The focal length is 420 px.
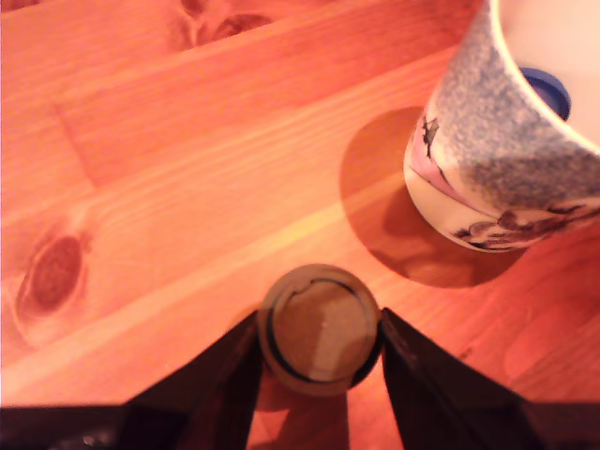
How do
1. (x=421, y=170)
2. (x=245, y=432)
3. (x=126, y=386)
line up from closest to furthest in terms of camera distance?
1. (x=245, y=432)
2. (x=126, y=386)
3. (x=421, y=170)

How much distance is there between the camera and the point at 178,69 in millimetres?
186

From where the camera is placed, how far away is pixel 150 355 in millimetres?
145

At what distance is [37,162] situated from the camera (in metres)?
0.162

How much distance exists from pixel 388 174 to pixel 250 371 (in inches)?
4.32

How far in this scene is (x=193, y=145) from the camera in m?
0.174

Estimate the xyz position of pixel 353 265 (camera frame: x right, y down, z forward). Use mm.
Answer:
(20, 15, 167)

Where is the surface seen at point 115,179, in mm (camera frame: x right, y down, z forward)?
(-72, -19, 164)

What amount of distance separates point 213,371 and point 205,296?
0.067 metres

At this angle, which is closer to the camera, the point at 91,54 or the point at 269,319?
the point at 269,319

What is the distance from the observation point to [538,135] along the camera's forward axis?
10.8 cm

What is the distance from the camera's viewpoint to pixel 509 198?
0.132 metres

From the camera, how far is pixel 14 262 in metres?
0.149

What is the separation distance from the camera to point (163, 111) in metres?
0.178

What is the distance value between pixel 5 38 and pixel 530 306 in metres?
0.245

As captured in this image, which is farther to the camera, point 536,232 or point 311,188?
point 311,188

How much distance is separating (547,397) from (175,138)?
0.178 meters
